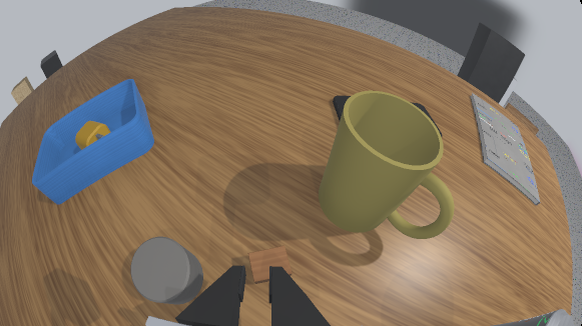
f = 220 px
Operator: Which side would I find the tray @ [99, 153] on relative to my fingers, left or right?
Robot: Left.
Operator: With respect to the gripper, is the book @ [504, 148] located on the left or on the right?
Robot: Right.
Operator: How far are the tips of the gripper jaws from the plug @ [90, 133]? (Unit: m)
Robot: Around 0.246 meters.
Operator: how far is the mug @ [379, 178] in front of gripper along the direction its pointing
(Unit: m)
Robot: Around 0.015 meters.
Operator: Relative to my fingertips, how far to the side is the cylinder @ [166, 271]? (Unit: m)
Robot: 0.060 meters to the left.
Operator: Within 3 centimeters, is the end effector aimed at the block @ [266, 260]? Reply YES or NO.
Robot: YES.
